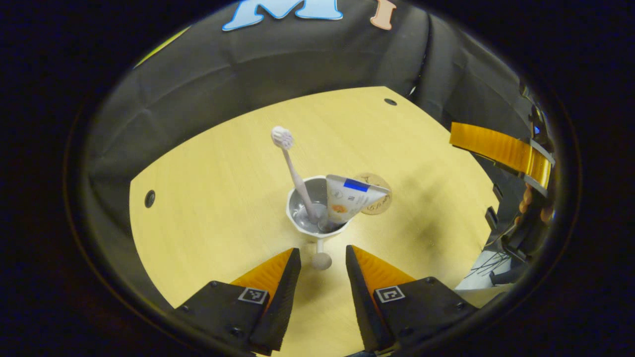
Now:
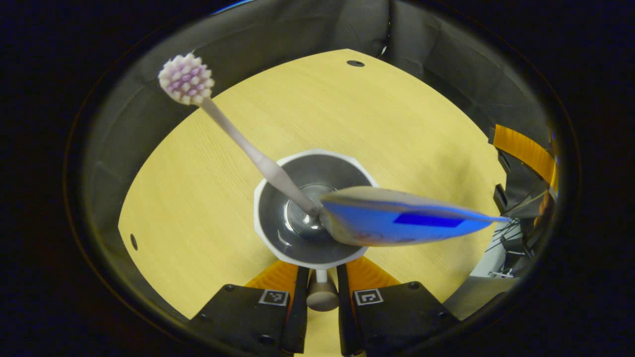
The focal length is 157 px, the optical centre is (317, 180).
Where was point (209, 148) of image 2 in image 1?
[264, 140]
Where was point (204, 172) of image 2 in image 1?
[255, 157]
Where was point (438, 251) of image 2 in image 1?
[433, 258]
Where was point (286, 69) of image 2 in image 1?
[336, 97]
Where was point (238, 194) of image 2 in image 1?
[283, 179]
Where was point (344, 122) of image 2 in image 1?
[373, 146]
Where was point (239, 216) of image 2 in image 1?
[278, 196]
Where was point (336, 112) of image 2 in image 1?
[369, 138]
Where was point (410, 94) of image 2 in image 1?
[427, 133]
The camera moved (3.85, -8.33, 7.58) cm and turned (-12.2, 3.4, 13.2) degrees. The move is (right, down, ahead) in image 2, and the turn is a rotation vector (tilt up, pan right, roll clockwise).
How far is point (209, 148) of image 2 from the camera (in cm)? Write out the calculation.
Same point in image 1: (264, 140)
Lens distortion: too large to triangulate
Depth by eye ≈ 28.4 cm
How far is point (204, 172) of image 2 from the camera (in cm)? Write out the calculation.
Same point in image 1: (255, 157)
Lens distortion: too large to triangulate
Depth by eye ≈ 26.8 cm
